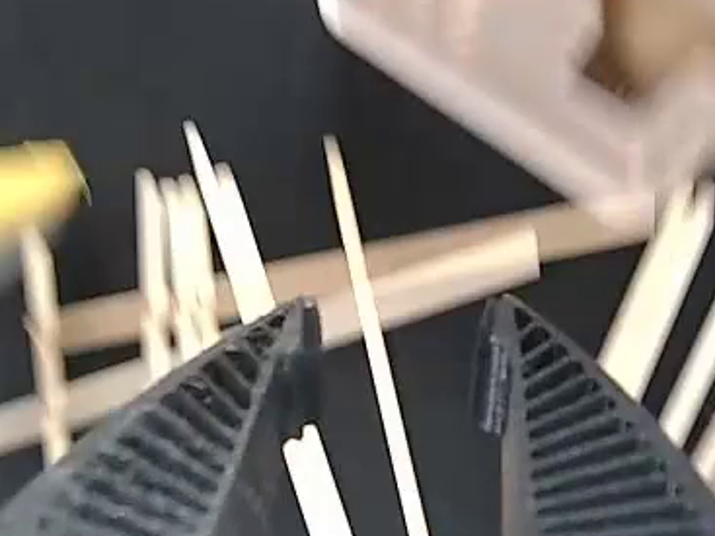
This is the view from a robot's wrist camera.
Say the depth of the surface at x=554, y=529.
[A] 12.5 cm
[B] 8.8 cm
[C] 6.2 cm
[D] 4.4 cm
[B] 8.8 cm

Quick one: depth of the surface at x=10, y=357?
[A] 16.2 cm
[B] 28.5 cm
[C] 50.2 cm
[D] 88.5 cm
[B] 28.5 cm

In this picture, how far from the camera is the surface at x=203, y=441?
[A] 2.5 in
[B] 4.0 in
[B] 4.0 in

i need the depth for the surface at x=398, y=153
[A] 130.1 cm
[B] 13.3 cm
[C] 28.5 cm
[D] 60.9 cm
[C] 28.5 cm

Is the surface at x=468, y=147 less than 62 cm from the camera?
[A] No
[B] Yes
[B] Yes

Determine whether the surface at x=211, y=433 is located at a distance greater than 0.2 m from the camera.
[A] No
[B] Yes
[A] No

